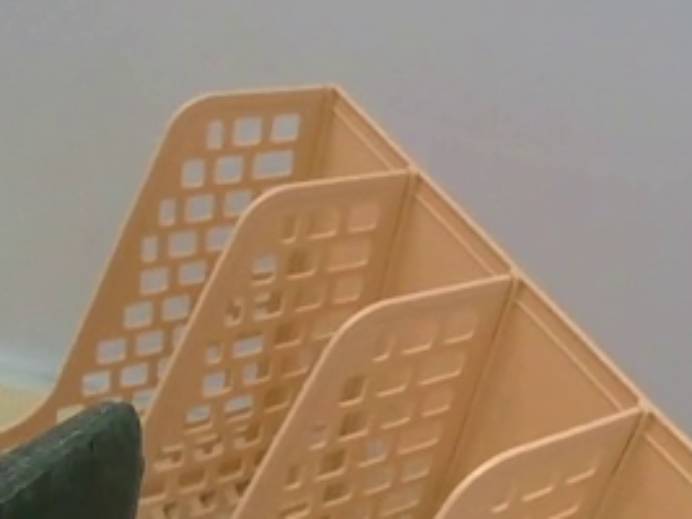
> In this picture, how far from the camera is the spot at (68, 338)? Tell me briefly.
70.2 centimeters, roughly.
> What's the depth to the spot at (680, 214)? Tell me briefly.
The spot at (680, 214) sits about 58.3 centimeters away.
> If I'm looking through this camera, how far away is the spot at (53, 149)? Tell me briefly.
Around 62.7 centimeters.
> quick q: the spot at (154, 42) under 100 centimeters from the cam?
yes
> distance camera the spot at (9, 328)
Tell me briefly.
Approximately 70.6 centimeters.
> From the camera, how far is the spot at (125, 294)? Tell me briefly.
Maybe 52.4 centimeters.
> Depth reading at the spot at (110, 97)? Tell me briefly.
Estimated at 60.2 centimeters.
